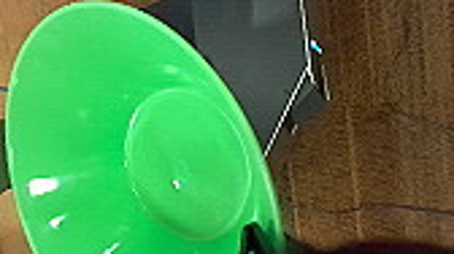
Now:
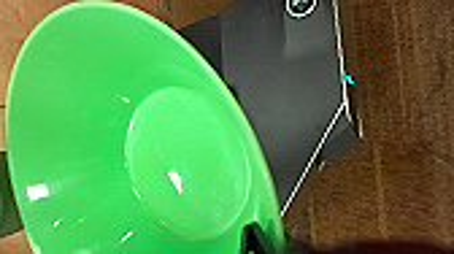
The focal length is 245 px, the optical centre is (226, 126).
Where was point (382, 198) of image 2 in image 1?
[354, 158]
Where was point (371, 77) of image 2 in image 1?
[342, 43]
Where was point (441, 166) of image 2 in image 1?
[405, 123]
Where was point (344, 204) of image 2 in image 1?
[321, 166]
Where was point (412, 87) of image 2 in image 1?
[379, 51]
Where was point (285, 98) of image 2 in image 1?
[255, 66]
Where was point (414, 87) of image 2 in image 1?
[382, 51]
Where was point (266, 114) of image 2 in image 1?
[238, 83]
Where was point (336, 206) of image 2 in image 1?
[313, 168]
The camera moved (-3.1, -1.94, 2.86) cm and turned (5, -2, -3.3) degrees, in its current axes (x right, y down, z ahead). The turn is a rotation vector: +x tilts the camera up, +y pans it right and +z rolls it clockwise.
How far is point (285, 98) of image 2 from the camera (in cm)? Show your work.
Match in image 1: (255, 66)
Lens distortion: small
Without the rotation = (255, 66) rotated by (-5, 2, 3.3) degrees = (266, 90)
Shift in x = 266 - 285 = -19 px
Pixels from centre = 266 - 226 = 40 px
Depth = (focal length * move right - pixels from centre * move ahead) / shift = (245 * (-3.1) - 40 * 2.86) / (-19) = (-759.5 - 114.4) / (-19) = -873.9 / (-19) = 46.0 cm
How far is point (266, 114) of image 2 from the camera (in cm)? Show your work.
Match in image 1: (238, 83)
Lens distortion: small
Without the rotation = (238, 83) rotated by (-5, 2, 3.3) degrees = (248, 106)
Shift in x = 248 - 266 = -18 px
Pixels from centre = 248 - 226 = 22 px
Depth = (focal length * move right - pixels from centre * move ahead) / shift = (245 * (-3.1) - 22 * 2.86) / (-18) = (-759.5 - 62.92) / (-18) = -822.42 / (-18) = 45.7 cm
